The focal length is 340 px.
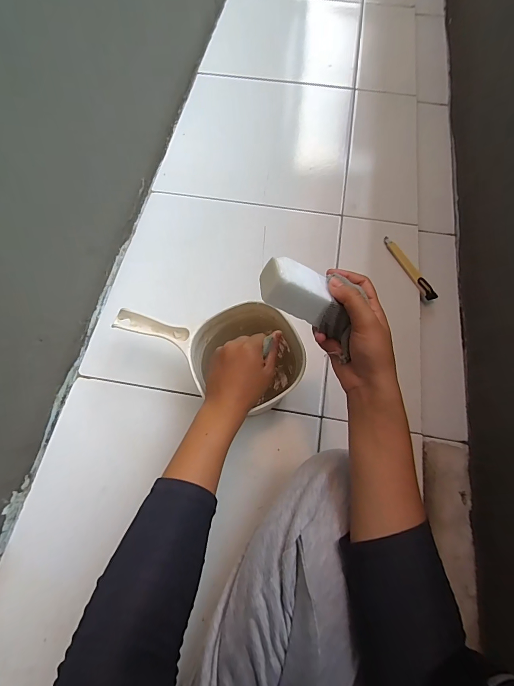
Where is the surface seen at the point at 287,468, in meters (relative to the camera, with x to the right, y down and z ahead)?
(0.044, 0.180, 0.497)

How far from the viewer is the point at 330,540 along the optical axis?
1.045 ft

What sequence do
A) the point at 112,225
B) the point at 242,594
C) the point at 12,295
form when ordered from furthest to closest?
the point at 112,225
the point at 12,295
the point at 242,594

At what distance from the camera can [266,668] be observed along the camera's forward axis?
1.003 feet

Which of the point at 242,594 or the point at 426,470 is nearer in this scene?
the point at 242,594

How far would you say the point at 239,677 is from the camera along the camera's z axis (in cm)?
31.2

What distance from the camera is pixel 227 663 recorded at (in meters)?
0.319

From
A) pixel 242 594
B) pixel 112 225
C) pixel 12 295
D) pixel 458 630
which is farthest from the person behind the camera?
pixel 112 225

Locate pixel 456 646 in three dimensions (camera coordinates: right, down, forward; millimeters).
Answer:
(157, 237, 272)

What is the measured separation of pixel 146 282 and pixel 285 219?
29.2cm

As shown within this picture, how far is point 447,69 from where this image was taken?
2.692ft

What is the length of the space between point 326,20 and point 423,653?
1.343 meters

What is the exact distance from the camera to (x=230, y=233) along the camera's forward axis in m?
0.662

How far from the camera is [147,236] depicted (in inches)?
26.02

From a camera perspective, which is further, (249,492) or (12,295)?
(249,492)

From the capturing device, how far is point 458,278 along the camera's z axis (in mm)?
609

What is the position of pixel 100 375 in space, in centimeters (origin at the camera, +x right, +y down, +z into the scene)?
(-25.3, 5.0, 55.8)

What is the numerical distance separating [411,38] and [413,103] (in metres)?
0.282

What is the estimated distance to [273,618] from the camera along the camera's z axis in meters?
0.310

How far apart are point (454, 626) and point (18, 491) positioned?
20.88 inches

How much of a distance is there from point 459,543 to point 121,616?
17.36 inches

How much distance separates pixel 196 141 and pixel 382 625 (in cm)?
86.7

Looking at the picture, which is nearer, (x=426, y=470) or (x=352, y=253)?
(x=426, y=470)
